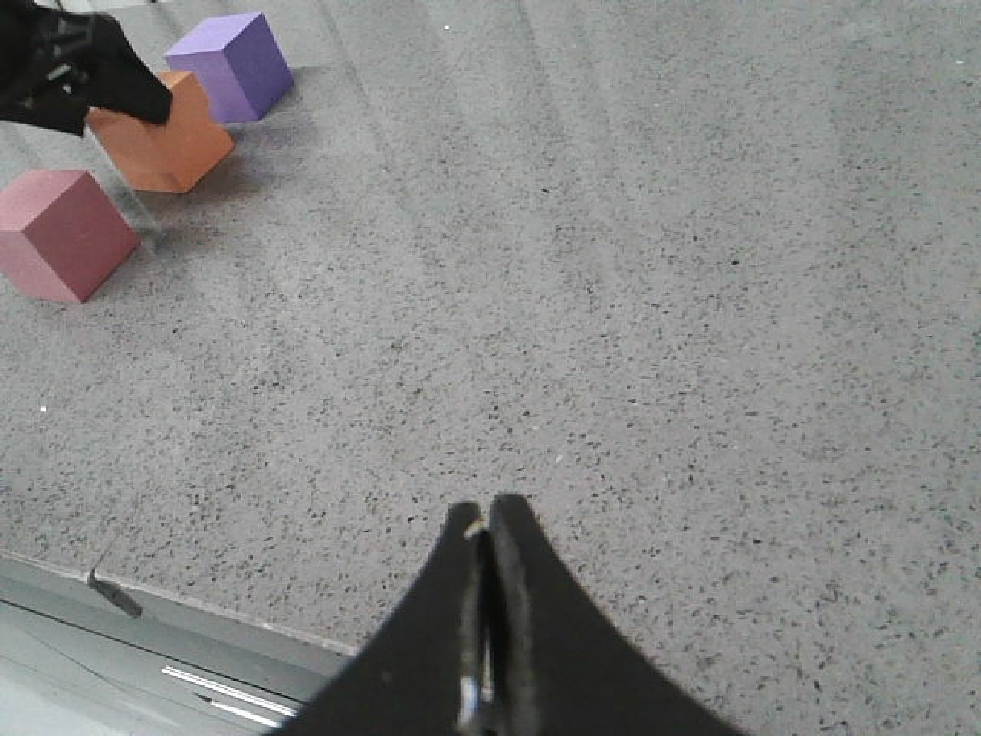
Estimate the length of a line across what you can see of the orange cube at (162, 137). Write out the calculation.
Physical size ≈ 7.9 cm
Edges: (115, 165), (209, 110)
Apparent size = √((209 − 115)² + (165 − 110)²) = 109 px
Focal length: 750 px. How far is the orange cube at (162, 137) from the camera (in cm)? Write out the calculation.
Depth = focal length × physical size / apparent size = 750 × 7.9 / 109 = 54.4 cm
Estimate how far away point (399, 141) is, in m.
0.52
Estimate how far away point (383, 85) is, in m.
0.59
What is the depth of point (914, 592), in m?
0.24
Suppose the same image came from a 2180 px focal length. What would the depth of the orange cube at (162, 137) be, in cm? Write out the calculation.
Depth = focal length × physical size / apparent size = 2180 × 7.9 / 109 = 158.0 cm
